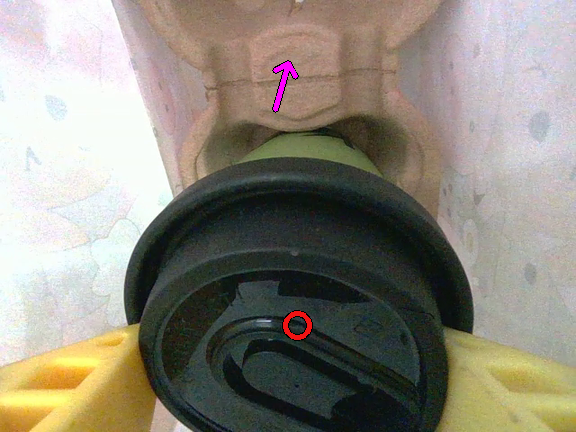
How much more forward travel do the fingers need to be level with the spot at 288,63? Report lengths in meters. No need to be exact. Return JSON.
{"value_m": 0.07}

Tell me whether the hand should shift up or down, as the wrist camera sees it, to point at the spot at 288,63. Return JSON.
{"value": "up"}

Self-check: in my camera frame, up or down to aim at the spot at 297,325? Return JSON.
{"value": "up"}

